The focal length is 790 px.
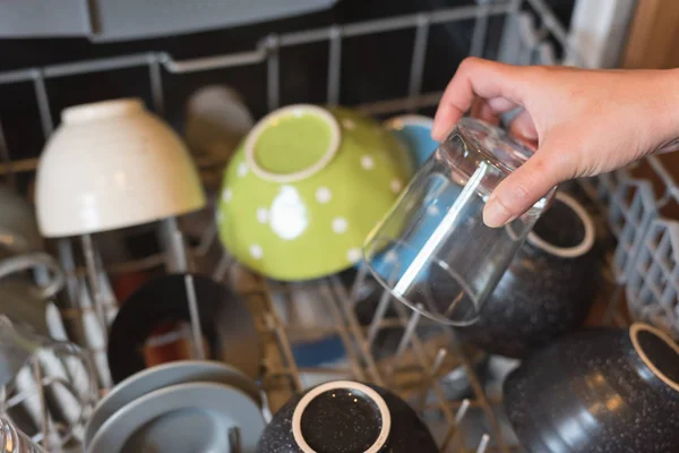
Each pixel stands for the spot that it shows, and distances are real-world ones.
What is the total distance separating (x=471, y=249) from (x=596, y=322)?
0.68 feet

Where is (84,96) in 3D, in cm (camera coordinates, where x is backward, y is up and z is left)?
(-95, 15, 30)

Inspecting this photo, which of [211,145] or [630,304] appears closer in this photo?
[630,304]

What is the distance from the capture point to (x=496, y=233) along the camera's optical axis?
0.65 metres

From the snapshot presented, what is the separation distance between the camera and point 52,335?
2.45ft

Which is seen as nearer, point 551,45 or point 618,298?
point 618,298

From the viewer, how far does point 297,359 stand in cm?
80

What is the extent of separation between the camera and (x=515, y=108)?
689 mm

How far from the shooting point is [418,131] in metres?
0.85

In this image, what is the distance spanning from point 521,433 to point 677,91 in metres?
0.28

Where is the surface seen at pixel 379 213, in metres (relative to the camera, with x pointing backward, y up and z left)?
(-0.76, 0.01, -0.04)

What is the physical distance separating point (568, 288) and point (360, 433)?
243 millimetres

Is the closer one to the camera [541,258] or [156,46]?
[541,258]

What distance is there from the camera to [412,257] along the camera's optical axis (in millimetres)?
678

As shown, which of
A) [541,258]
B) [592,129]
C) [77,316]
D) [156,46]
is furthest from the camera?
[156,46]

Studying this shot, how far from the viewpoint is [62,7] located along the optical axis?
77 cm

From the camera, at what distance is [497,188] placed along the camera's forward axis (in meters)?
0.51

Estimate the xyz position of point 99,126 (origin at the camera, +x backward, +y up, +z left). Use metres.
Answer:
(-0.76, 0.10, 0.23)

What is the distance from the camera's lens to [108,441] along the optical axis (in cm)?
60

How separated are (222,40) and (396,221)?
0.42 meters

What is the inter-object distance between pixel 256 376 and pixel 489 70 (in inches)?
13.4

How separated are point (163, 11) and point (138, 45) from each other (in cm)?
15

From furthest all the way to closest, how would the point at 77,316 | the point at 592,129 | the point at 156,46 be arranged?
the point at 156,46
the point at 77,316
the point at 592,129
